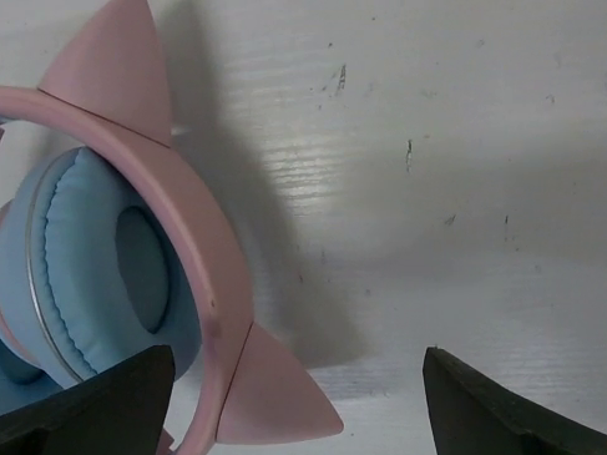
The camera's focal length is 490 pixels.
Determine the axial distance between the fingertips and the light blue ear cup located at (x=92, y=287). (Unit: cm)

1.1cm

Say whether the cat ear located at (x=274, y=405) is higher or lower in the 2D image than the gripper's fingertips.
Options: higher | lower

lower

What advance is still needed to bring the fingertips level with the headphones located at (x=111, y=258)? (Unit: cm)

2.1cm

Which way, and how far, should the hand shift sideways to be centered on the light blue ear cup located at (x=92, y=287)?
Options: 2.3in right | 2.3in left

2.3in left

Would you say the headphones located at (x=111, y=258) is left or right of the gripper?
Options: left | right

left

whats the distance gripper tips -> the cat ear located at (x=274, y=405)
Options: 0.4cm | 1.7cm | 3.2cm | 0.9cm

3.2cm

